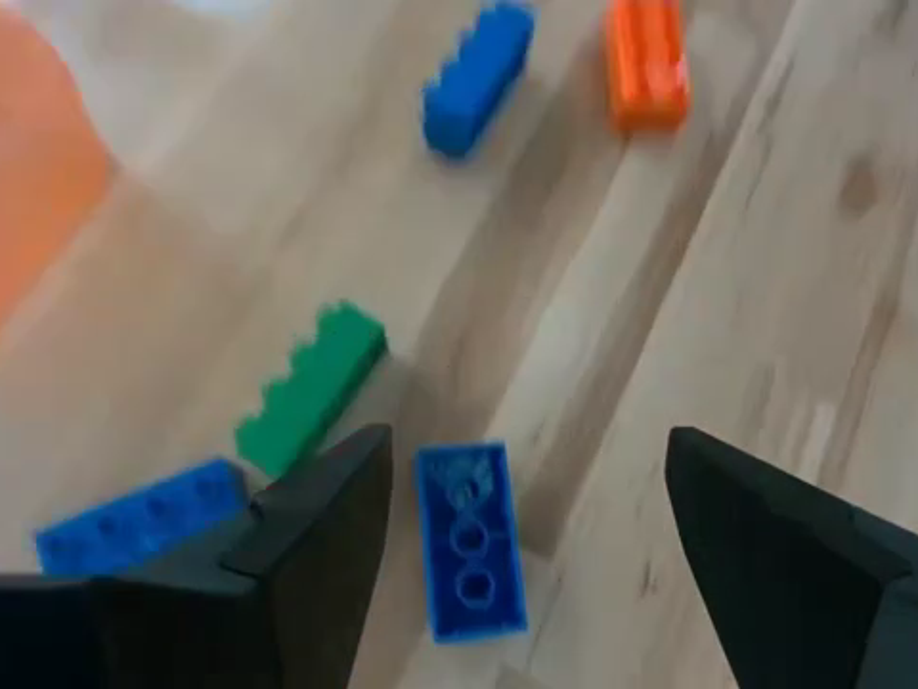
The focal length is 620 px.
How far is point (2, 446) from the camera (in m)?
0.23
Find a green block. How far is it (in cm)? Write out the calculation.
Pixel: (308, 399)
Edge pixels: (257, 465), (365, 315)
Span in pixels = √((365 − 257)² + (465 − 315)²) = 185 px
Real span ≈ 6.5 cm
Distance = focal length × real span / span in pixels = 620 × 6.5 / 185 = 21.8 cm
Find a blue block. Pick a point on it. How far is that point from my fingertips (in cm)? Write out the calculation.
Where the fingertips would meet: pixel (542, 458), depth ≈ 11.0 cm
Blue block: pixel (469, 529), depth ≈ 22.1 cm
Ahead = object depth − fingertip depth = 22.1 − 11.0 = 11.1 cm
Right of the fingertips ≈ -1.5 cm
Down from the fingertips ≈ 4.5 cm
Distance = √(ahead² + right² + down²) = √(11.1² + (-1.5)² + 4.5²) = 12.1 cm
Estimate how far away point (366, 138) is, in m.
0.28
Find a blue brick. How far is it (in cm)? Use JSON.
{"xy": [465, 94], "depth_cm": 25.2}
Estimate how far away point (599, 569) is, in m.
0.25
